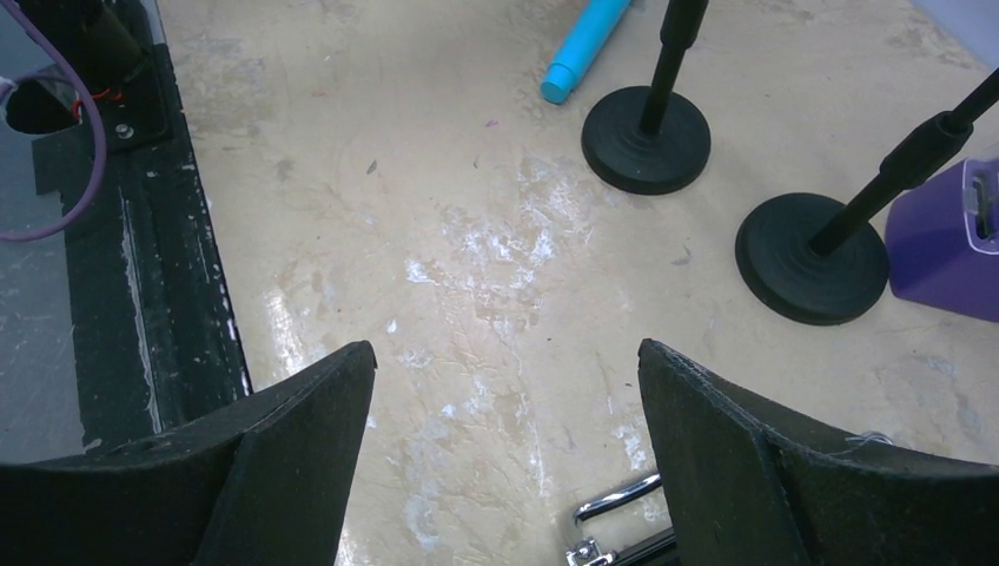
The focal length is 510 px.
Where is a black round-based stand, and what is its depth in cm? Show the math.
Location: (816, 288)
Opposite edges: (751, 213), (872, 306)
Size in the image = sqrt((872 - 751)^2 + (306 - 213)^2) = 153 px
Real size ≈ 10.7 cm
Distance = focal length * real size / size in the image = 510 * 10.7 / 153 = 35.7 cm
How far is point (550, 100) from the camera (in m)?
0.465
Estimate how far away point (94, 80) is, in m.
0.455
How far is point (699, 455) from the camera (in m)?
0.103
